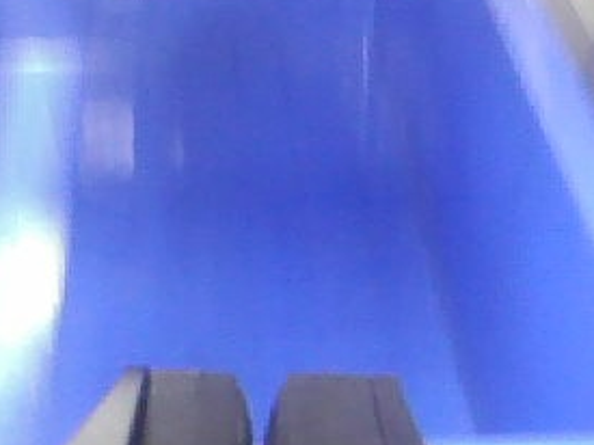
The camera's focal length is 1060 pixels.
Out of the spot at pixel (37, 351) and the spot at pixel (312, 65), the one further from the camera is the spot at pixel (312, 65).
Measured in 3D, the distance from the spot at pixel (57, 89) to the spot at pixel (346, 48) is 7.4 inches.
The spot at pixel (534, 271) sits 15.0 inches from the camera.
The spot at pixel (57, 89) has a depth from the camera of 26.3 inches.
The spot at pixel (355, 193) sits 23.1 inches from the camera.
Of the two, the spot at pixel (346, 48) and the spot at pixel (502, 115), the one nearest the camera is the spot at pixel (502, 115).
